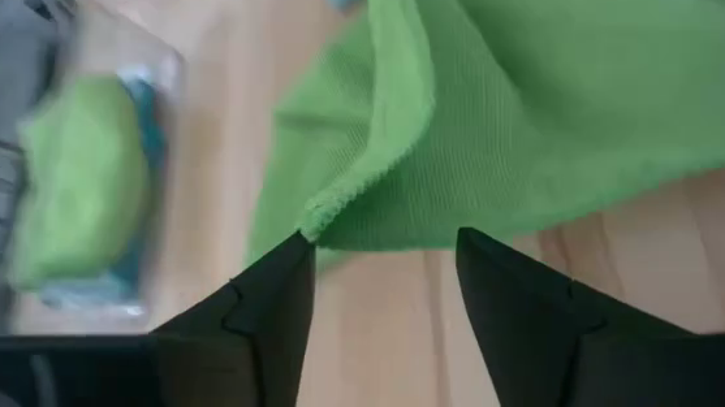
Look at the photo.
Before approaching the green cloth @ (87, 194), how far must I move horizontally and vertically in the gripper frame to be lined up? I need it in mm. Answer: Shift 196 millimeters to the left and 57 millimeters down.
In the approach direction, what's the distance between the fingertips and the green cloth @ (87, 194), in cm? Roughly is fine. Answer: 18 centimeters in the pointing direction.
